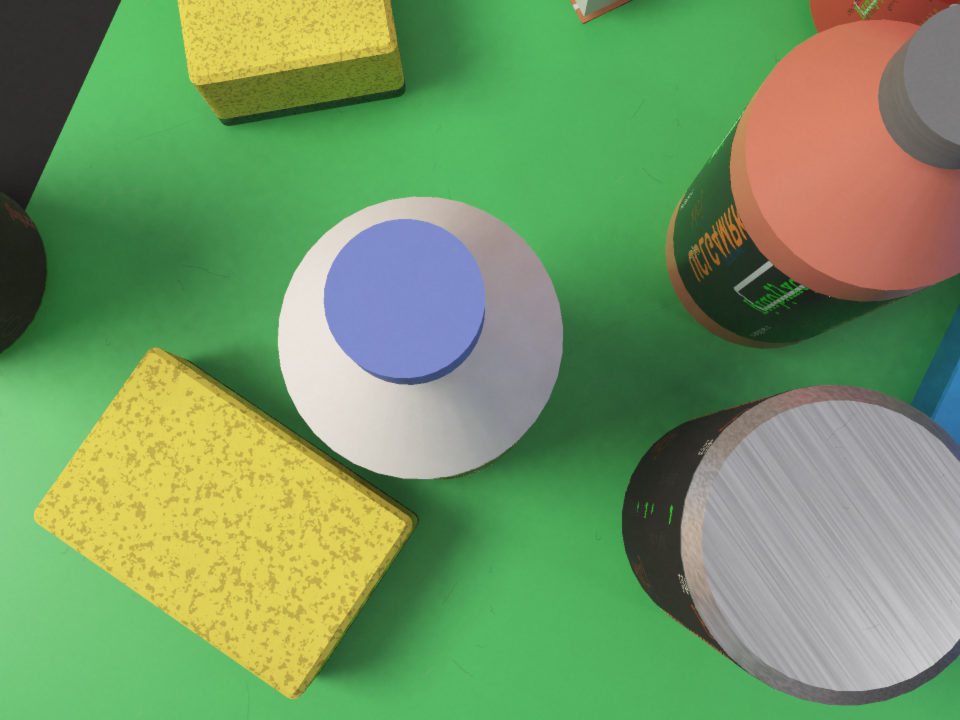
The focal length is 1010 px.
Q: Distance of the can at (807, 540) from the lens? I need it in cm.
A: ~23.2 cm
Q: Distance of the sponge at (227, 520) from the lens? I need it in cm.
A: ~30.8 cm
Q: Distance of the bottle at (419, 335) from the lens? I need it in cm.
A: ~18.6 cm
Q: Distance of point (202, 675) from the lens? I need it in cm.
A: ~33.6 cm
